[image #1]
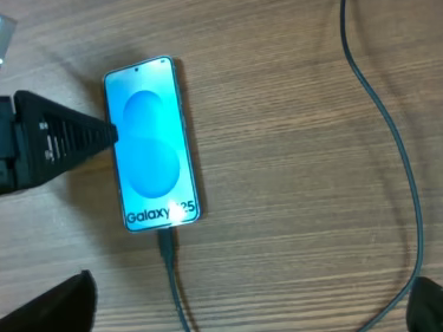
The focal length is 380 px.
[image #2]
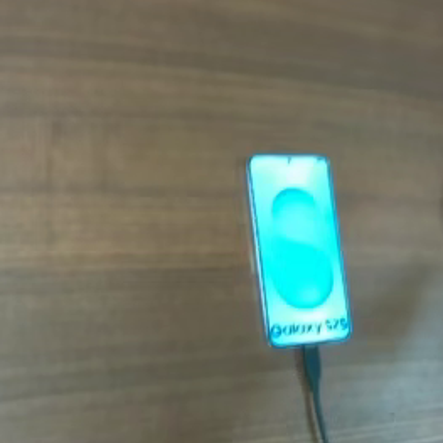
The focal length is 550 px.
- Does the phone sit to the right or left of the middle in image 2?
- Right.
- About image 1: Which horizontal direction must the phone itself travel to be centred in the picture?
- Right.
